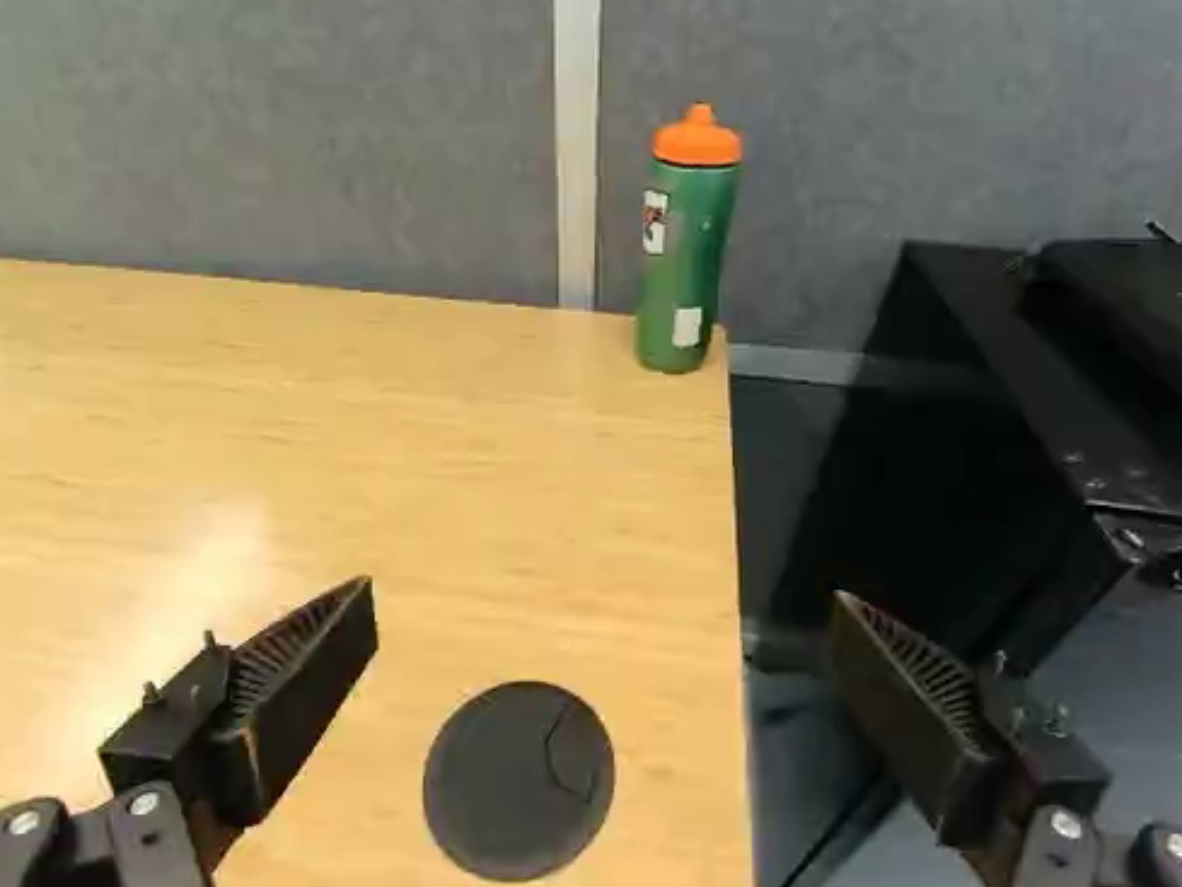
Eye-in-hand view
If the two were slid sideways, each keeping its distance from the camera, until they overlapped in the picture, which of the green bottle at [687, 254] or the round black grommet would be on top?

The round black grommet.

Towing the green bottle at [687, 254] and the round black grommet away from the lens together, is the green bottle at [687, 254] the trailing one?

No.

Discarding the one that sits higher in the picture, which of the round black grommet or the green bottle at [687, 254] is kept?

The round black grommet.

